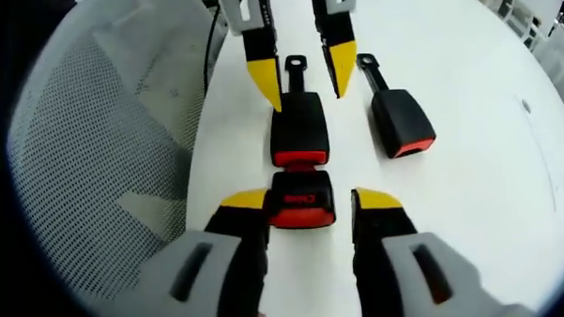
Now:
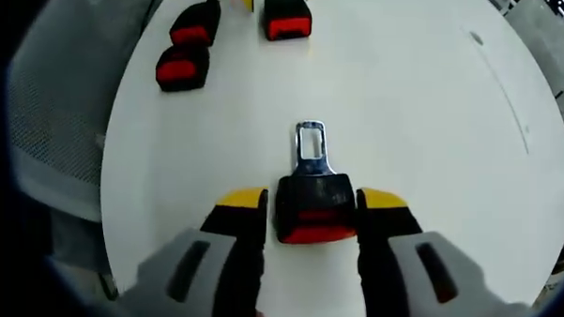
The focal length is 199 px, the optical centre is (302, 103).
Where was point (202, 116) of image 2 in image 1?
[336, 256]
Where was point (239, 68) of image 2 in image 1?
hidden
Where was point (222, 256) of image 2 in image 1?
on the gripper
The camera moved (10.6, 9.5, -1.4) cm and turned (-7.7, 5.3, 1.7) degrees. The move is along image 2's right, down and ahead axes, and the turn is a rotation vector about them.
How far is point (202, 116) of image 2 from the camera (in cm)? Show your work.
Match in image 1: (336, 256)
Lens distortion: too large to triangulate
Depth ≈ 15.8 cm
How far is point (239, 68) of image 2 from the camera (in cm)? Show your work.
Match in image 1: hidden, so can't triangulate
Depth ≈ 18.6 cm
